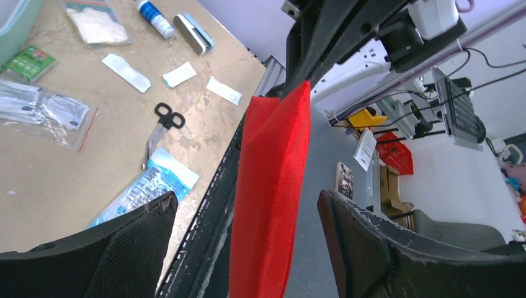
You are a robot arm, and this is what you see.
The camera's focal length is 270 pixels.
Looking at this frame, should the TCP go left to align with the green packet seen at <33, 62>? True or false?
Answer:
true
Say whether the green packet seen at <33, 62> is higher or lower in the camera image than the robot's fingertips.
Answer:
higher
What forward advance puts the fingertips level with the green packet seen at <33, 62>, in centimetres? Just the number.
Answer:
27.8
